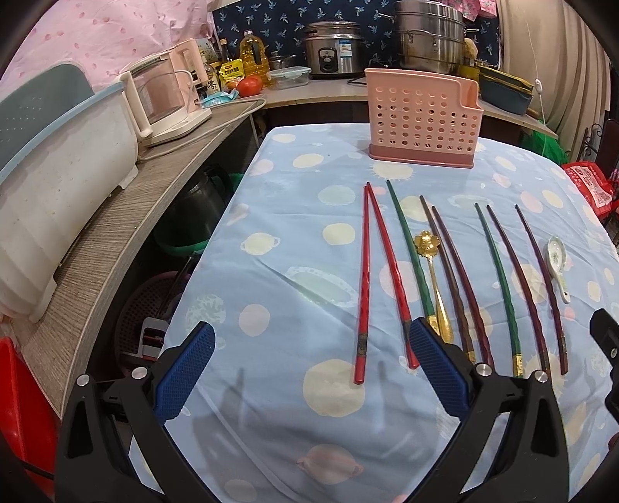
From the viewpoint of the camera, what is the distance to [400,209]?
27.0 centimetres

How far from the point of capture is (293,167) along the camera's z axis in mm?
373

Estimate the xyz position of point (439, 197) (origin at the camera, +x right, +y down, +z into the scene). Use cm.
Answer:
(17.2, -7.2, 27.9)

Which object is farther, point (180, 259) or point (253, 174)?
point (180, 259)

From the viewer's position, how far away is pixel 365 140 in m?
0.411

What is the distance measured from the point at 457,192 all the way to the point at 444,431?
292mm

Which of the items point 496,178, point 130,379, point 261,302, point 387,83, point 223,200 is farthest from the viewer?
point 223,200

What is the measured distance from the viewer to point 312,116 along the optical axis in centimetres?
69.5

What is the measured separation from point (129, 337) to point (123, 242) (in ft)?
1.268

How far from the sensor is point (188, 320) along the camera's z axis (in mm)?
213

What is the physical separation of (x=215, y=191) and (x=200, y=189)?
6.6 cm

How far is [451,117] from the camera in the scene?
0.269m

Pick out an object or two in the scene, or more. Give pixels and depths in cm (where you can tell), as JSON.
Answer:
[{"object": "oil bottle", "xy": [253, 53], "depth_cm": 70.0}, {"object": "gold spoon", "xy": [431, 279], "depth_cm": 20.5}, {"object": "green chopstick", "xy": [409, 247], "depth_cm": 23.1}, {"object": "wood-grain counter", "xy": [115, 216], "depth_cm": 25.7}, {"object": "white tub", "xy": [58, 193]}, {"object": "tomato", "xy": [249, 86], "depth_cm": 67.2}]

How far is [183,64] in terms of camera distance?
44.4 cm

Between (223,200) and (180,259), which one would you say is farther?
(223,200)

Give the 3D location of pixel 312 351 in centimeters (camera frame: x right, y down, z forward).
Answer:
(0.2, 8.0, 17.8)

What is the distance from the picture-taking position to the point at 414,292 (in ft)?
0.653

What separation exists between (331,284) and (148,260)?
585 millimetres
